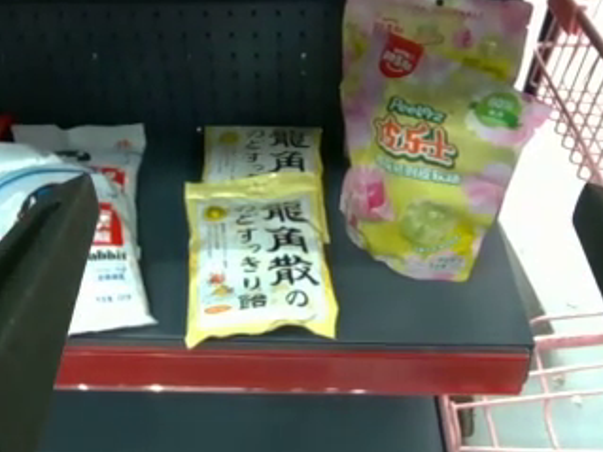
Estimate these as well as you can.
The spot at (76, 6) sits 0.602 meters from the camera.
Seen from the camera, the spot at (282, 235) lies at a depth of 0.566 meters.
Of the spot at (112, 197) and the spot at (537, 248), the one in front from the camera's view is the spot at (112, 197).
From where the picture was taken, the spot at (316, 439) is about 0.844 meters away.
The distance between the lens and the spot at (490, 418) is 0.889 meters.
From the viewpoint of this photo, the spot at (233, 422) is 0.860 meters away.
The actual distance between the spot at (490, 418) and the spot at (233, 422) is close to 0.365 meters.
